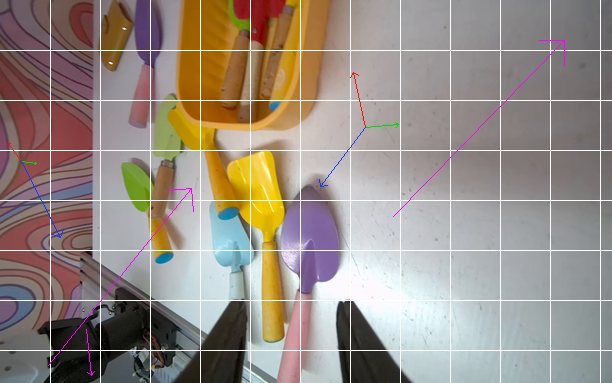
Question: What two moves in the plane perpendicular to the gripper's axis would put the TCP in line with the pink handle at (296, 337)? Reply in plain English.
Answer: 0.1 cm to the left and 15.3 cm down should do it.

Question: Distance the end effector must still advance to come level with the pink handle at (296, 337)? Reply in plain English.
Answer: 8.2 cm more.

